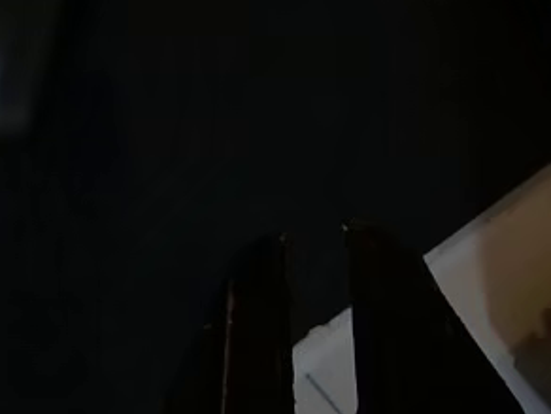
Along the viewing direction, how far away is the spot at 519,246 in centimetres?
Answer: 64.3 cm
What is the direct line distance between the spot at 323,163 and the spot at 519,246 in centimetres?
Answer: 18.3 cm
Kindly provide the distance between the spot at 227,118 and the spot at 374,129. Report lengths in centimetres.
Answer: 11.4 cm
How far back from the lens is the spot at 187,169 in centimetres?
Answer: 57.8 cm
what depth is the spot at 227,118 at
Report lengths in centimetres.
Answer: 57.0 cm
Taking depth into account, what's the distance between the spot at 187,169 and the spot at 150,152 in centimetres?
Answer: 3.1 cm
